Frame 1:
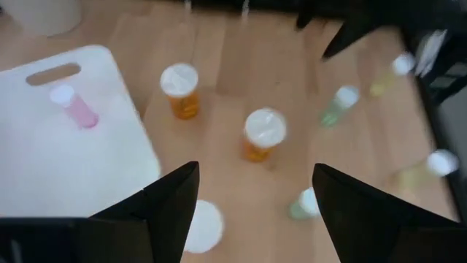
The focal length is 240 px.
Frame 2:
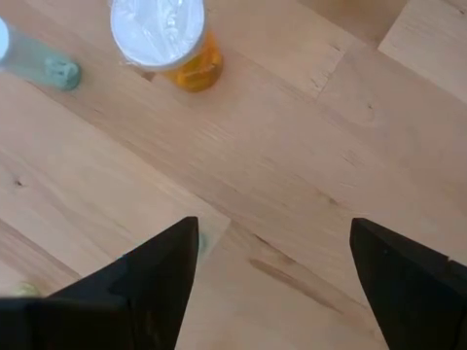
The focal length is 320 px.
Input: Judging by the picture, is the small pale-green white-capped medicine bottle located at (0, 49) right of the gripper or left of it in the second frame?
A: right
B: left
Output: B
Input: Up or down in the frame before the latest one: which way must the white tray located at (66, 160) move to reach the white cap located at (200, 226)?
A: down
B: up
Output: A
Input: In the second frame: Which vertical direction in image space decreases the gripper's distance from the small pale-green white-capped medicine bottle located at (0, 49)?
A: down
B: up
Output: B
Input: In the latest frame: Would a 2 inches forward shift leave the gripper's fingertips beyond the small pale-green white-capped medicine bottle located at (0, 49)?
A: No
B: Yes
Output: A
